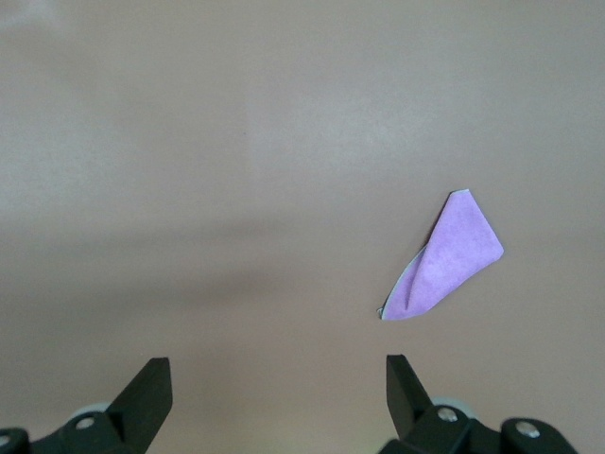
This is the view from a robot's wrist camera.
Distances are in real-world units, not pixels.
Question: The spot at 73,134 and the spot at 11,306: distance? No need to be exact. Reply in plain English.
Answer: About 331 mm.

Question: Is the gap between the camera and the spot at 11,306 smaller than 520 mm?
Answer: No.

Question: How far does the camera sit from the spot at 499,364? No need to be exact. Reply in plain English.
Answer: Estimated at 676 mm.

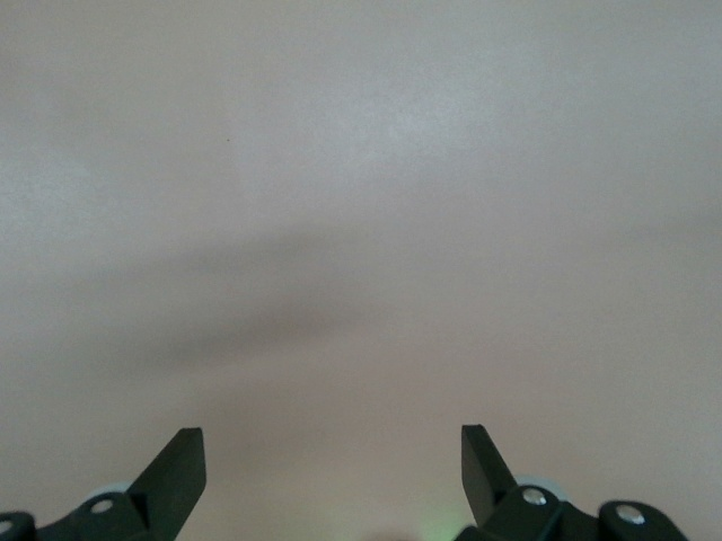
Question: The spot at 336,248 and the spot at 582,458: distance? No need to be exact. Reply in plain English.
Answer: About 509 mm.

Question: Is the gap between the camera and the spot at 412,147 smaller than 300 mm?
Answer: No.

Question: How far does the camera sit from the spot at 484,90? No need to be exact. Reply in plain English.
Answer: Estimated at 551 mm.

